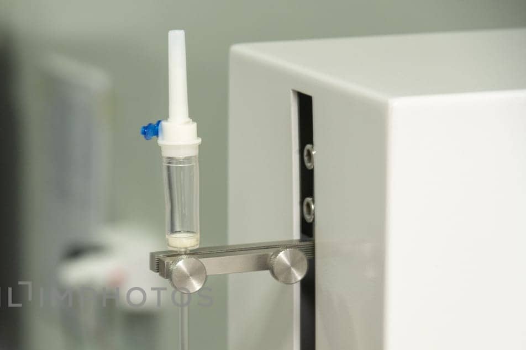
Question: i need the depth for the white syringe tip at (178,76)
Answer: Roughly 0.644 m.

Question: How far back from the lens is the syringe barrel at (182,201)?
Answer: Roughly 0.670 m.

Question: From where the camera sits, does the spot at (216,82) lie nearer than the metal bracket at (234,262)? Write 1 for yes and 0 for no.
Answer: 0

Question: The spot at (431,272) closer than the spot at (86,146)? Write 1 for yes and 0 for no.
Answer: 1

Question: Estimate the true distance between the metal bracket at (234,262) and the white syringe tip at (178,76).
Answer: Roughly 0.086 m.

